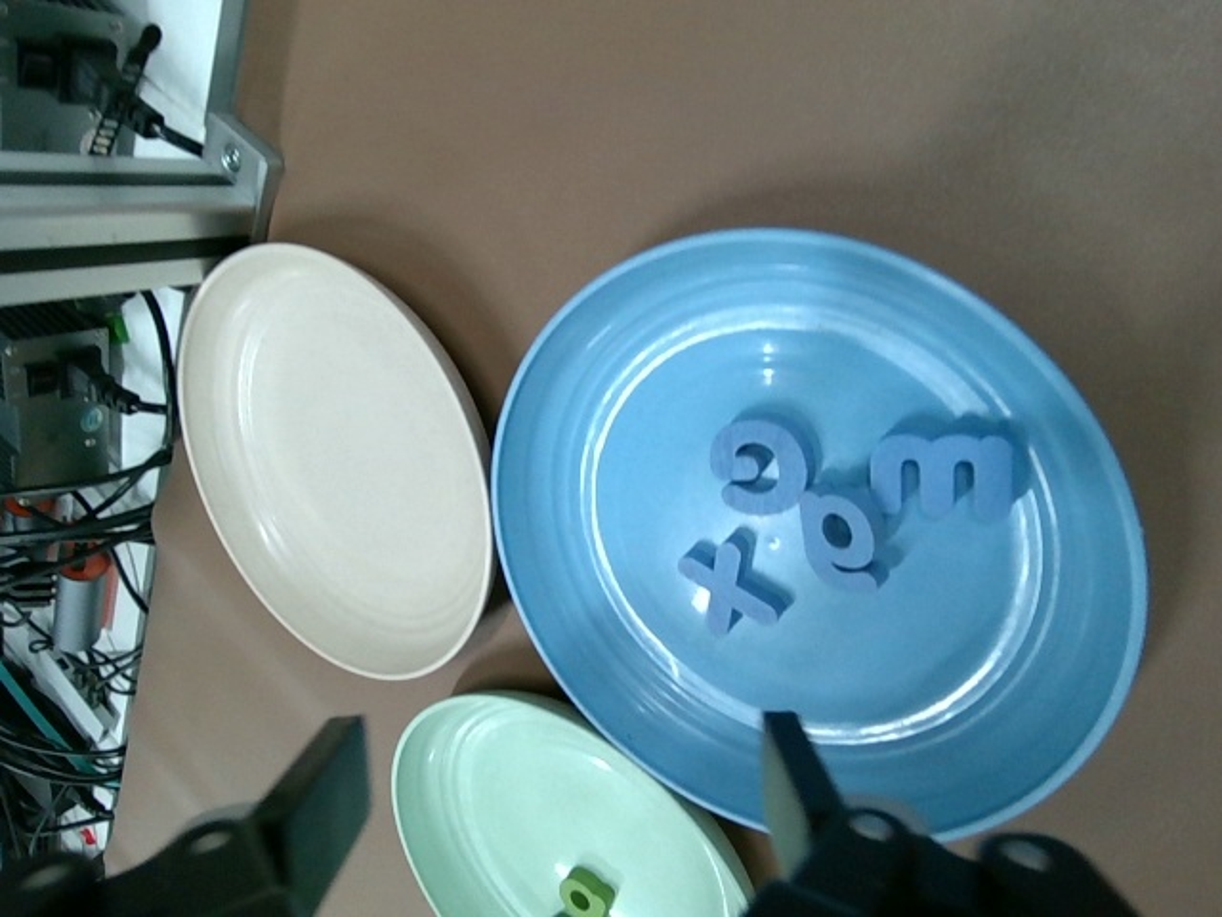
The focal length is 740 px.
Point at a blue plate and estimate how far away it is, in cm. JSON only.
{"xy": [917, 660], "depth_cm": 22.6}
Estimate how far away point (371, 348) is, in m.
0.309
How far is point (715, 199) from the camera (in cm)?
22.0
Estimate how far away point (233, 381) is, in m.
0.357
